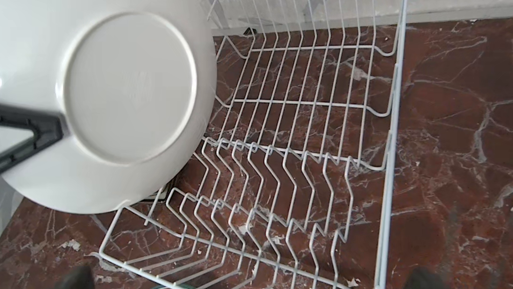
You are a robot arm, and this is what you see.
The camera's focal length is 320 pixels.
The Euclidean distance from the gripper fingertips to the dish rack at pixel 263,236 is 15 inches.
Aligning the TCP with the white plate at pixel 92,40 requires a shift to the left.
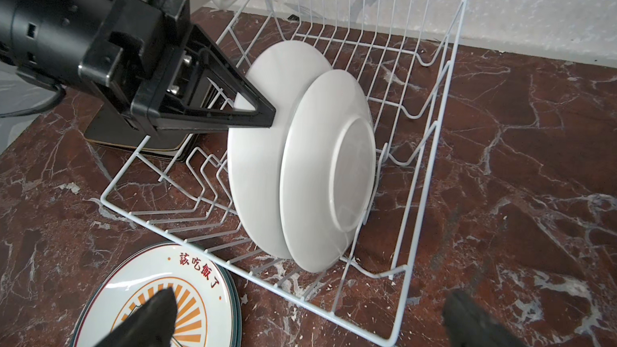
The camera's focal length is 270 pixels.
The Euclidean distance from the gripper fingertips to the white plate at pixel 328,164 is 6 inches.
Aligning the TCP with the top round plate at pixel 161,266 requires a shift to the left.
